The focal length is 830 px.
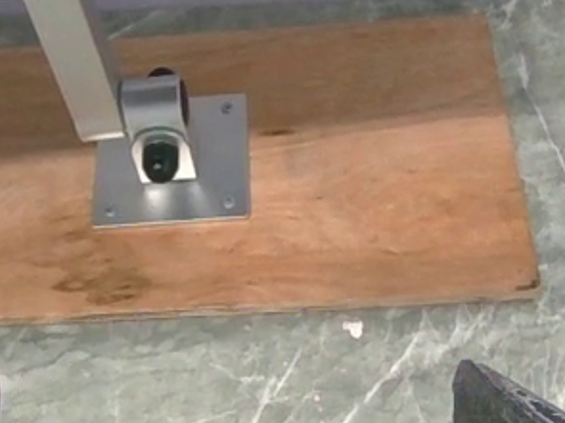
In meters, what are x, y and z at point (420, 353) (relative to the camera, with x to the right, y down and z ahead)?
(0.079, 0.082, 0.475)

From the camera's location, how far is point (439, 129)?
547 millimetres

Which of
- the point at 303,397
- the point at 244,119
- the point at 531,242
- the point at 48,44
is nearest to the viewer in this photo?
the point at 48,44

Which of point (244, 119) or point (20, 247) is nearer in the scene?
point (20, 247)

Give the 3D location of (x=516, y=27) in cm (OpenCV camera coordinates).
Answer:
(16.6, -13.0, 60.9)

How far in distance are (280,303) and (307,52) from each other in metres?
0.196

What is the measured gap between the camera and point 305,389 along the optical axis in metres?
0.467

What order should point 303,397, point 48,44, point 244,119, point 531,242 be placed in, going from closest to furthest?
point 48,44
point 303,397
point 531,242
point 244,119

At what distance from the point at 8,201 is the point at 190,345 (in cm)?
15.8

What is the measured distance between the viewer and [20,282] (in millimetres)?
502

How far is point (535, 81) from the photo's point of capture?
0.582m

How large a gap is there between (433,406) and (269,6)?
33.2 cm

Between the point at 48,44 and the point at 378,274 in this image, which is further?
the point at 378,274

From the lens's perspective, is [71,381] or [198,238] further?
[198,238]

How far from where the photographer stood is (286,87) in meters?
0.574

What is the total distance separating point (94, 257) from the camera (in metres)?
0.508

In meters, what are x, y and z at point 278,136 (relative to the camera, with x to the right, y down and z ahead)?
(-0.003, -0.048, 0.551)

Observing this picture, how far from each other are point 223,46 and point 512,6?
21.3 cm

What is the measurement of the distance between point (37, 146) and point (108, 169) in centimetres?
5.8

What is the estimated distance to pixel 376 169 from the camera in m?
0.532

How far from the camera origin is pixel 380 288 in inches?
19.15

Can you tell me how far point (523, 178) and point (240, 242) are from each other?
18.6 centimetres

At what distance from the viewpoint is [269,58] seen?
1.936 ft
